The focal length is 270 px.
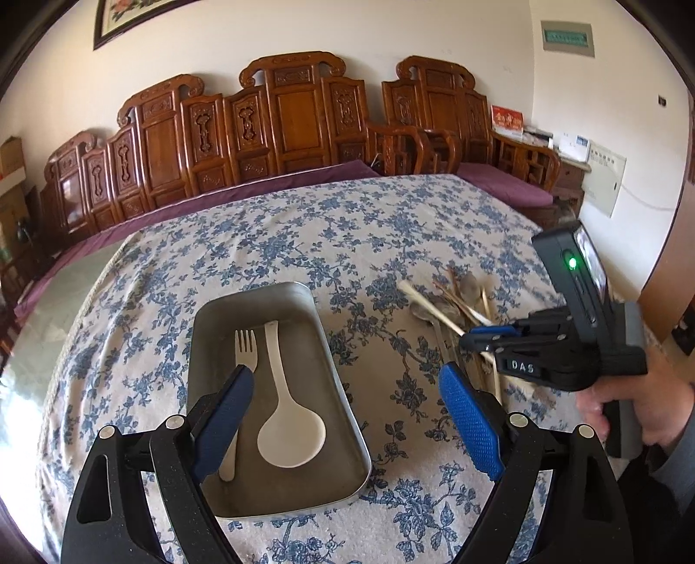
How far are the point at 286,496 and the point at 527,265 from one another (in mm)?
456

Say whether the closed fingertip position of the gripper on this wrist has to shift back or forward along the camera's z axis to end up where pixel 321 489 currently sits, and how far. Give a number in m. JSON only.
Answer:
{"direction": "forward", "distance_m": 0.035}

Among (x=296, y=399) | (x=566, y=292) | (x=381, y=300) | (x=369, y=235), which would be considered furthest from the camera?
(x=369, y=235)

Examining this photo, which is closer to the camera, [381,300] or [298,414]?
[298,414]

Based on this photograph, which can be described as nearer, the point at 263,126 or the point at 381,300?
the point at 381,300

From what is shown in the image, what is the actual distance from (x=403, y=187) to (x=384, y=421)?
0.58 meters

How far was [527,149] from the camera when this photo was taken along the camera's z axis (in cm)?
102.5

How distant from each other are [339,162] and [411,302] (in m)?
1.13

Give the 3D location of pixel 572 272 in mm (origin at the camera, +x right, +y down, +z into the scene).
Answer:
(134, -13, 117)

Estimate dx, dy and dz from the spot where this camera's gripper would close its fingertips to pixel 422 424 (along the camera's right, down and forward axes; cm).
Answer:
(6.5, 7.7, 7.3)

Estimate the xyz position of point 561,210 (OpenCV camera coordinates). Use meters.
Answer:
(1.379, -0.547, 1.238)

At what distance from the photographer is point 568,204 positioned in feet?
3.99

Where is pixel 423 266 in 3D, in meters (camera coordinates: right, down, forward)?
(0.110, -0.041, 0.373)

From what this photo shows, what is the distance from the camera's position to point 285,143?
111.1 centimetres

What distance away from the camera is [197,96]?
0.88 metres

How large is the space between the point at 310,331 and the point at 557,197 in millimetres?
1690

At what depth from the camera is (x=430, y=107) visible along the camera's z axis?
115.7 centimetres

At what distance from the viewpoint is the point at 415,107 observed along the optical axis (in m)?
1.15

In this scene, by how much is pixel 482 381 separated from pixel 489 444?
0.19 m

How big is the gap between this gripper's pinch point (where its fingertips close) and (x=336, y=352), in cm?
14.1

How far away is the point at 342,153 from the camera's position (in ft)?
3.94

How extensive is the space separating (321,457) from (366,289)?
212mm

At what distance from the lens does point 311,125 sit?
1.10 metres

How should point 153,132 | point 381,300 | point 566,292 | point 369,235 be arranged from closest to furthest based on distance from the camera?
1. point 566,292
2. point 381,300
3. point 369,235
4. point 153,132

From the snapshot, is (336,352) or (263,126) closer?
(336,352)

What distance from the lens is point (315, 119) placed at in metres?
1.09

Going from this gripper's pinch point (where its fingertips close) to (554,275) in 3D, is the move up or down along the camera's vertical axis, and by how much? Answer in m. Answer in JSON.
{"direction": "up", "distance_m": 0.047}
